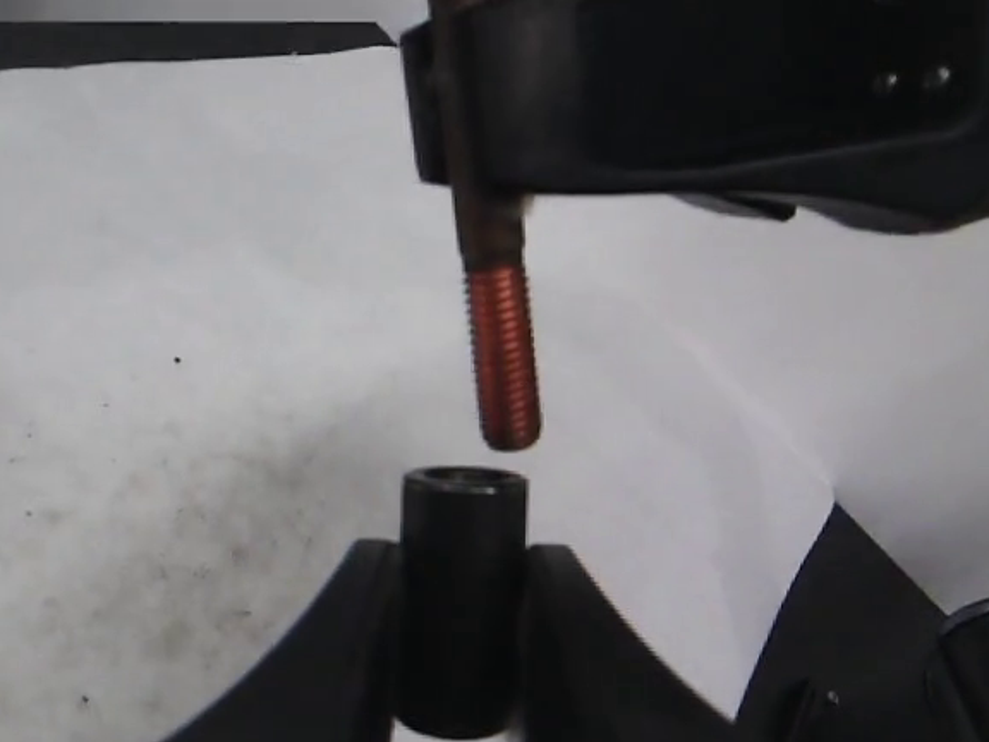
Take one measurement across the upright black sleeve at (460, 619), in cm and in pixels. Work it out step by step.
Real span ≈ 3.5 cm
Edge pixels: (458, 739), (464, 468)
Span in the image = √((464 - 458)² + (739 - 468)²) = 271 px
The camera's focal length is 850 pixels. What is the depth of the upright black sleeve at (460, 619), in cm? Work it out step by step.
Depth = focal length · real span / span in the image = 850 · 3.5 / 271 = 11.0 cm
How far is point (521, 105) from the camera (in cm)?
10.4
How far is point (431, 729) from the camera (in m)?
0.111
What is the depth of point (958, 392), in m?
0.698
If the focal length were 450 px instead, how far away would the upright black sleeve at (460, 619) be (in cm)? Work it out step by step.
Depth = focal length · real span / span in the image = 450 · 3.5 / 271 = 5.8 cm
